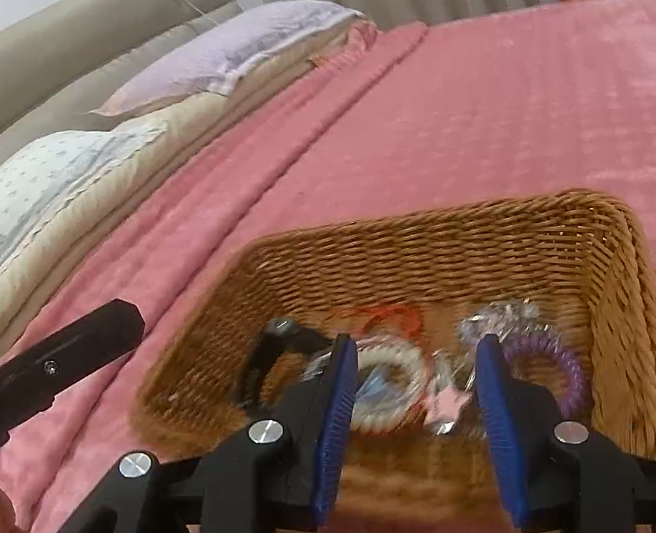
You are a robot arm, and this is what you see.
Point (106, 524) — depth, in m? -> 0.063 m
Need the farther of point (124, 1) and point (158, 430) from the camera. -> point (124, 1)
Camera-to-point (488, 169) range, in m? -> 0.395 m
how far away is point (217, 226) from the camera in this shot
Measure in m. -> 0.534 m
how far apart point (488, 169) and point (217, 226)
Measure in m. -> 0.325 m
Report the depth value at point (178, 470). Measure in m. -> 0.080 m
